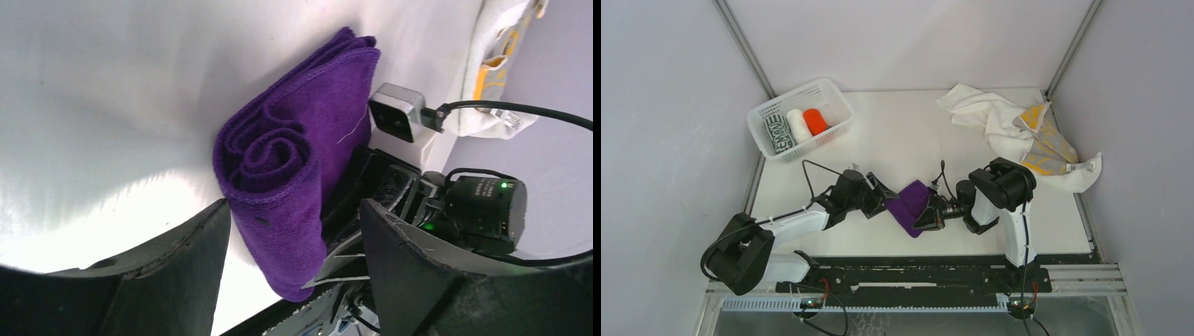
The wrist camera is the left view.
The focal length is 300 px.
1. Check whether the spiral @ (272,157) sits less than 0.017 meters away from the jaw tips.
No
